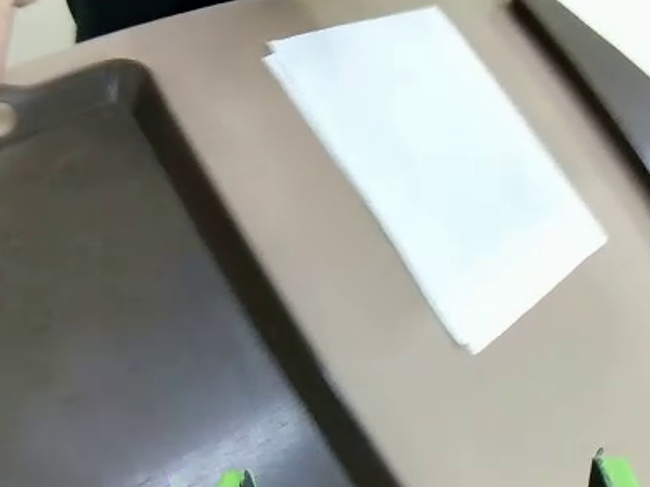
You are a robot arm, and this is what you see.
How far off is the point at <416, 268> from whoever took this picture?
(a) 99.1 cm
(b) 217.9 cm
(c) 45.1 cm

c

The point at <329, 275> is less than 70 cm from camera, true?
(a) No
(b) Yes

b

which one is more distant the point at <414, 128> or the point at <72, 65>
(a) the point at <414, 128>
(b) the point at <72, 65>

a

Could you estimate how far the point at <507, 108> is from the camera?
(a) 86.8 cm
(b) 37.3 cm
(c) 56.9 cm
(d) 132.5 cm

c

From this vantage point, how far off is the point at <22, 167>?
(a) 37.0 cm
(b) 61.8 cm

a

